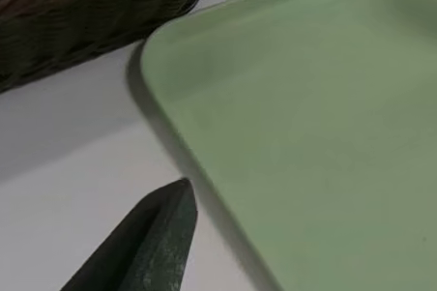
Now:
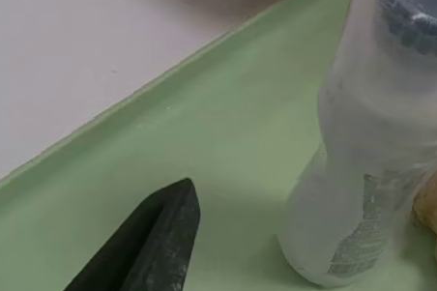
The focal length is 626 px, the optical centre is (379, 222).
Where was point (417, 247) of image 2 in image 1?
out of view
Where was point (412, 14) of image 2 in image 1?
out of view
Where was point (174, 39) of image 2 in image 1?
out of view
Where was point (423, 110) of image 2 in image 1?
out of view
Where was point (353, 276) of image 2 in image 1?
out of view
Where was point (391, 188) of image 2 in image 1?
out of view
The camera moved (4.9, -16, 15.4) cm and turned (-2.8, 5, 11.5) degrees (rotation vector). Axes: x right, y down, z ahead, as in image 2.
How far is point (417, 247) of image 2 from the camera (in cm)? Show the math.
Match in image 1: out of view, so can't triangulate
Depth ~ 27.3 cm
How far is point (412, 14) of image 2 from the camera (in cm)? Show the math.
Match in image 1: out of view, so can't triangulate
Depth ~ 12.6 cm
